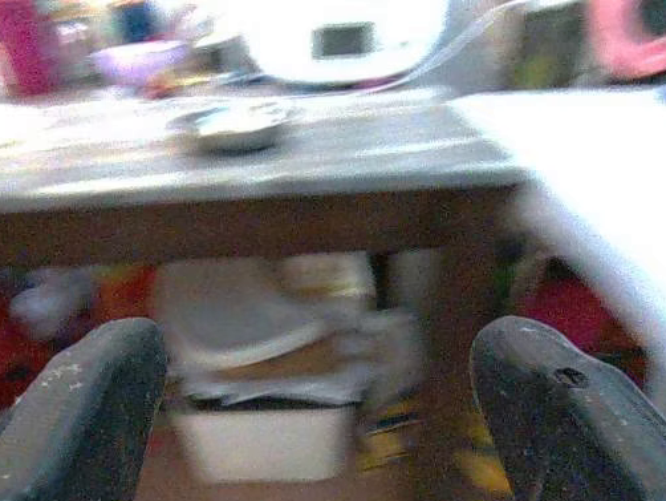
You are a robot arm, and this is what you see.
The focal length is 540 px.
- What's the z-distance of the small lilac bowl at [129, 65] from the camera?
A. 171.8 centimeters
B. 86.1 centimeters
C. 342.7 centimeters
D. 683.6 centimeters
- B
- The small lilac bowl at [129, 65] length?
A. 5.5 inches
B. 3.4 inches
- A
